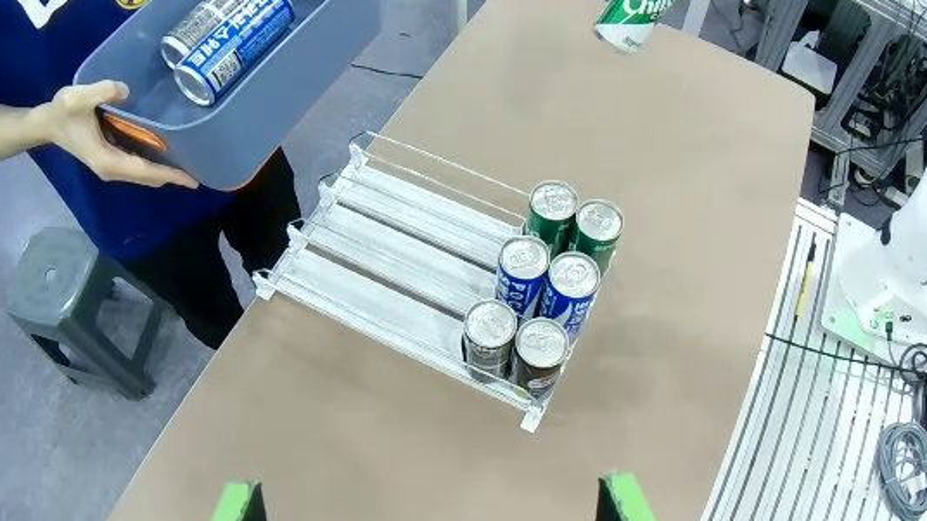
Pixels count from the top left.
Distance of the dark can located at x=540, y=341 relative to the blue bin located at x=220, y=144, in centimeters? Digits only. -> 34.6
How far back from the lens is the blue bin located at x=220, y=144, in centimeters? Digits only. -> 50.1
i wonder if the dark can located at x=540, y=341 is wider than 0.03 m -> Yes.
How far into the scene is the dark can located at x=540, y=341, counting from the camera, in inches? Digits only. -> 23.3
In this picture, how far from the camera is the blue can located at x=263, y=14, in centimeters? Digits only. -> 56.0
